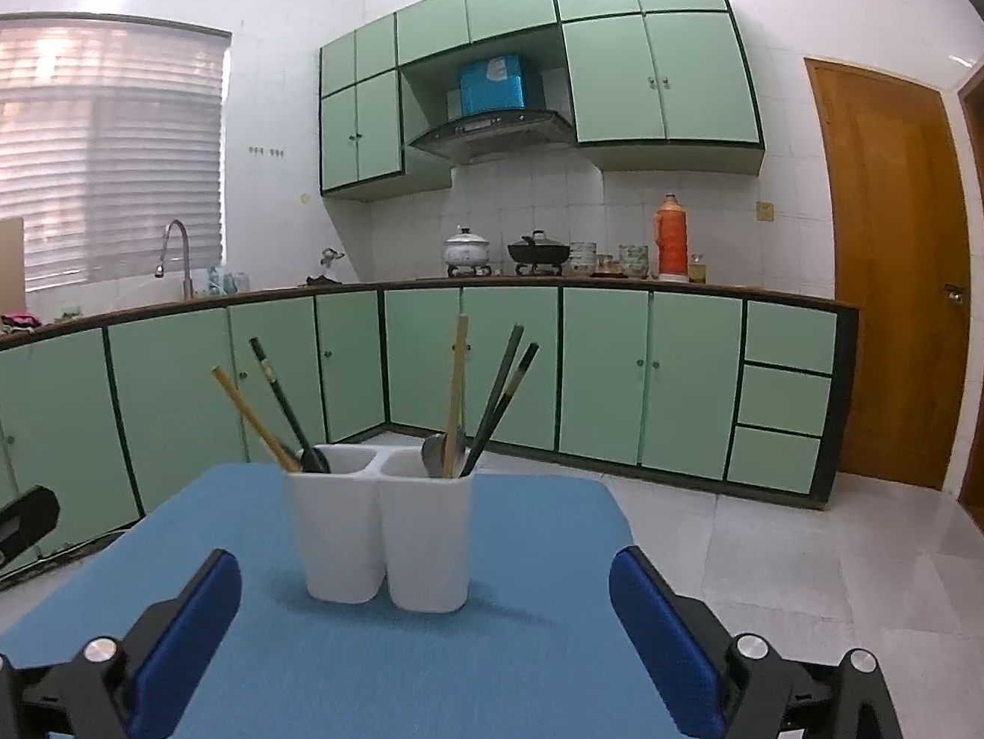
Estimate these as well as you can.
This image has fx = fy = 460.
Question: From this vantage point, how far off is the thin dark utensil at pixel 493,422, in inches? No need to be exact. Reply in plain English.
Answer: Measured from the camera, the thin dark utensil at pixel 493,422 is 13 inches away.

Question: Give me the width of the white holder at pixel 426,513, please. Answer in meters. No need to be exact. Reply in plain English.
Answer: To grasp the white holder at pixel 426,513, the gripper must open about 0.07 meters.

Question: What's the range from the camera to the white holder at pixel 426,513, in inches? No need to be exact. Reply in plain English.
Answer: The z-distance from the camera to the white holder at pixel 426,513 is 13 inches.

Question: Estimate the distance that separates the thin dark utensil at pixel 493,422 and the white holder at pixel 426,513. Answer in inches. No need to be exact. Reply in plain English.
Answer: The segment joining the thin dark utensil at pixel 493,422 and the white holder at pixel 426,513 has a length of 3 inches.

